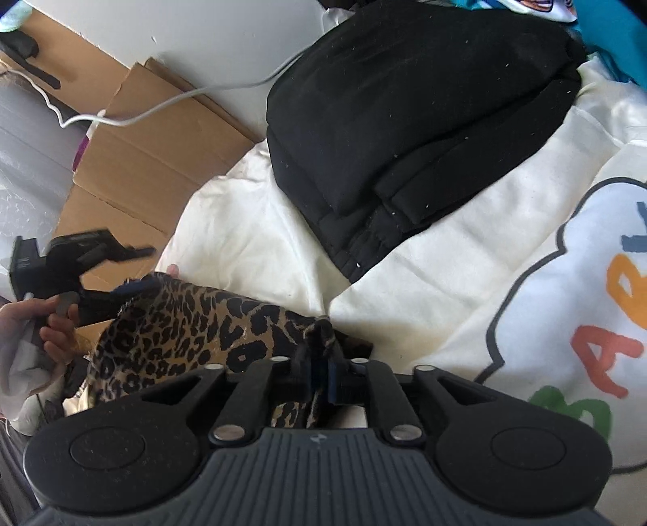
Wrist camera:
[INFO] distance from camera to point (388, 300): 16.2 centimetres
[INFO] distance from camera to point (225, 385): 8.1 centimetres
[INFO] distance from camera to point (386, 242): 17.1 centimetres
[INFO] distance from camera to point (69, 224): 39.9 centimetres
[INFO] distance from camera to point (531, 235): 12.2 centimetres
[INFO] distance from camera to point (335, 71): 21.8 centimetres
